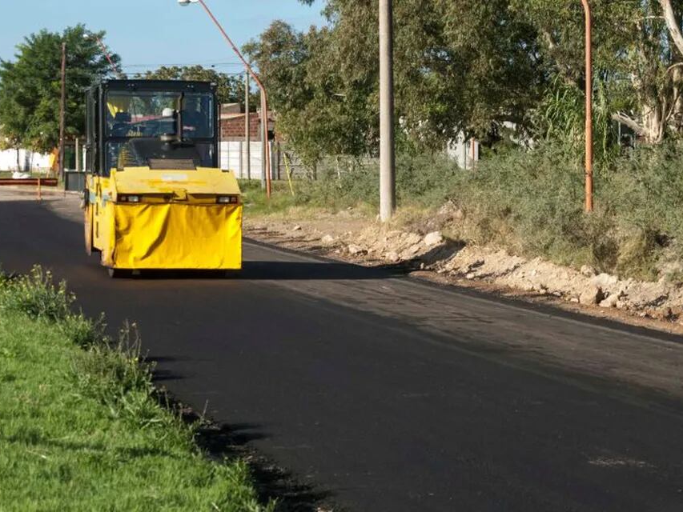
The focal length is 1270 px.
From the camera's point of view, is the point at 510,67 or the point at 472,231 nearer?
the point at 472,231

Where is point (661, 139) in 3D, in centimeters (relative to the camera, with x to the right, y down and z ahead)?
(714, -260, 2848)

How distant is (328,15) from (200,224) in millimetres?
20783

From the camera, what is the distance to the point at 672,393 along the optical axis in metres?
10.4

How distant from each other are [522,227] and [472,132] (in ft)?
56.5

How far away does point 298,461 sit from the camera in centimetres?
802

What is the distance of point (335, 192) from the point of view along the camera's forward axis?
37.5m

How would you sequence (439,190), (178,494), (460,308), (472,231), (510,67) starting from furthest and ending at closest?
(510,67)
(439,190)
(472,231)
(460,308)
(178,494)

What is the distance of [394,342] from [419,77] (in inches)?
877

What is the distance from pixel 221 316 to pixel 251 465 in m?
7.27

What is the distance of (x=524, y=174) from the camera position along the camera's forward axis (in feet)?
78.6

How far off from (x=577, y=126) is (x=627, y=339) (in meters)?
11.3

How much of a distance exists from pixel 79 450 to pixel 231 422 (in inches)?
77.5

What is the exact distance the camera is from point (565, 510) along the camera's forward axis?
22.7 feet

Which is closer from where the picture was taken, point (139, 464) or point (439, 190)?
point (139, 464)

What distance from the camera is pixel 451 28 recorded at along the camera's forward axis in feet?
105

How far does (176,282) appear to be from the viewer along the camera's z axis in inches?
738

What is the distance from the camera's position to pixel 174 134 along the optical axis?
20771mm

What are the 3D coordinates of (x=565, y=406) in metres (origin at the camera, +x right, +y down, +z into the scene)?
(1.72, 1.16, 9.78)

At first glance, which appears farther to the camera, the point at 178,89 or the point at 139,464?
the point at 178,89

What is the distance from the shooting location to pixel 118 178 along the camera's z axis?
19.0 m

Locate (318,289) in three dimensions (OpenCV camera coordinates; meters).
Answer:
(-0.33, 0.48, 18.33)

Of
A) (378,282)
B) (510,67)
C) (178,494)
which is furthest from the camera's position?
(510,67)
